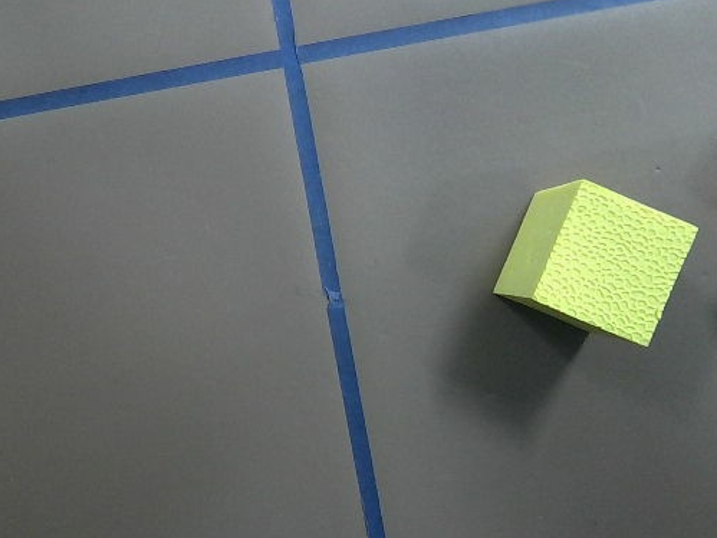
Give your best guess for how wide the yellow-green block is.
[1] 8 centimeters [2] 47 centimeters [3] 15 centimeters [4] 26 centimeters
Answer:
[1]
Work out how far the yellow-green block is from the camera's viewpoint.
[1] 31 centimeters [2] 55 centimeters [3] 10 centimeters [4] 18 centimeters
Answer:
[1]
